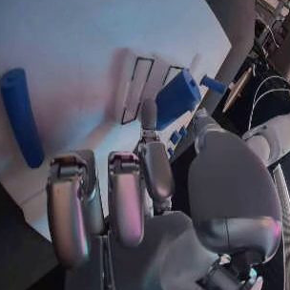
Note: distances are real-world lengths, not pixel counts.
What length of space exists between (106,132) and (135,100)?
42mm

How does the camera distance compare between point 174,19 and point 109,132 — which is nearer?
point 174,19

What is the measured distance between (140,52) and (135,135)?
9.5cm

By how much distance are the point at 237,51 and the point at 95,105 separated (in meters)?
0.411

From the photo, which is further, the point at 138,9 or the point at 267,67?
the point at 267,67

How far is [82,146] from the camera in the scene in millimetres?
119

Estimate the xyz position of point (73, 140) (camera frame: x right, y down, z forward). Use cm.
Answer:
(-6.3, -0.2, 10.7)

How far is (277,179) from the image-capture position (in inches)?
71.66

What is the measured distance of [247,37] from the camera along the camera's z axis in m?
0.269

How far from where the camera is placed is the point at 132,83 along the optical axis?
0.332ft

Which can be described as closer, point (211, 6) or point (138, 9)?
point (138, 9)

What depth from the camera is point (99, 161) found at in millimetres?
154

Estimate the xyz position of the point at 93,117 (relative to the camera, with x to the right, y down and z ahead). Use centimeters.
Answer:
(-4.5, -1.8, 10.9)

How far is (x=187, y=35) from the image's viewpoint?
4.70 inches

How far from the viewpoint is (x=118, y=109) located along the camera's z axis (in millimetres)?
119

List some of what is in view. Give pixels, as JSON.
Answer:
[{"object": "blue block", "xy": [176, 97]}, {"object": "blue cylinder", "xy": [21, 115]}]

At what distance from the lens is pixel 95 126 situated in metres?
0.117

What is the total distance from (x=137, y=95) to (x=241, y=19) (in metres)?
0.284
